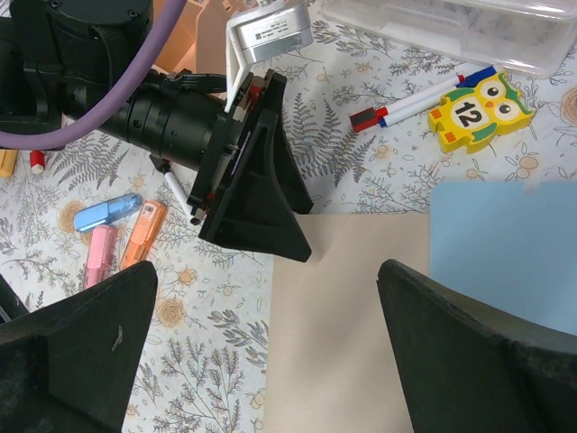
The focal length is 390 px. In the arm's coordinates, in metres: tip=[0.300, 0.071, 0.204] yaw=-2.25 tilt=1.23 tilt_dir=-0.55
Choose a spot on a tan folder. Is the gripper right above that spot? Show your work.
Tan folder: at (333, 382)
Going straight down, the gripper lands at: (347, 313)
Error right in the image: about -0.014 m
Error up in the image: about -0.053 m
Image right, in the arm's axes = (cos(yaw), sin(yaw)) = (cos(-2.25), sin(-2.25)) = (-0.628, -0.778)
Image up, in the arm's axes = (-sin(yaw), cos(yaw)) = (0.778, -0.628)
Move = error right * image right + error up * image up = -0.014 * (-0.628, -0.778) + (-0.053) * (0.778, -0.628) = (-0.032, 0.044) m
Goal = tip + move = (0.300, 0.071) + (-0.032, 0.044) = (0.268, 0.115) m
Distance to move = sqrt((-0.032)^2 + 0.044^2) = 0.054 m
Lined up (within 0.02 m)? 0.054 >= 0.02, so no
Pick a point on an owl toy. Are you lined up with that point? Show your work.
Owl toy: at (480, 113)
Going straight down, the gripper lands at: (347, 313)
Error right in the image: about 0.123 m
Error up in the image: about 0.158 m
Image right, in the arm's axes = (cos(yaw), sin(yaw)) = (cos(-2.25), sin(-2.25)) = (-0.628, -0.778)
Image up, in the arm's axes = (-sin(yaw), cos(yaw)) = (0.778, -0.628)
Move = error right * image right + error up * image up = 0.123 * (-0.628, -0.778) + 0.158 * (0.778, -0.628) = (0.046, -0.195) m
Goal = tip + move = (0.300, 0.071) + (0.046, -0.195) = (0.346, -0.124) m
Distance to move = sqrt(0.046^2 + (-0.195)^2) = 0.200 m
Lined up (within 0.02 m)? 0.200 >= 0.02, so no
